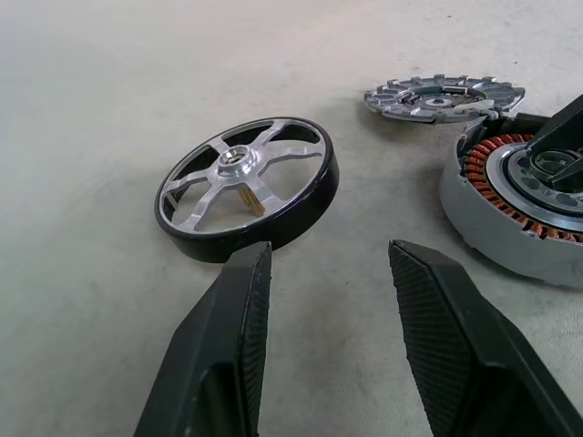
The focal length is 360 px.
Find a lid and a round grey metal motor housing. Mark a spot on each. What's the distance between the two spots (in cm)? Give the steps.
Lid: at (438, 99), depth ~ 20.9 cm
Round grey metal motor housing: at (551, 259), depth ~ 13.3 cm
Gap in the image plane ~ 8.7 cm
Depth gap = 20.9 - 13.3 = 7.6 cm
Straight-line distance = sqrt(gap in the image plane**2 + depth gap**2) = sqrt(8.7**2 + 7.6**2) = 11.6 cm
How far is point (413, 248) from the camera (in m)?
0.09
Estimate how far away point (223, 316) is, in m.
0.07
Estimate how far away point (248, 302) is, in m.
0.07
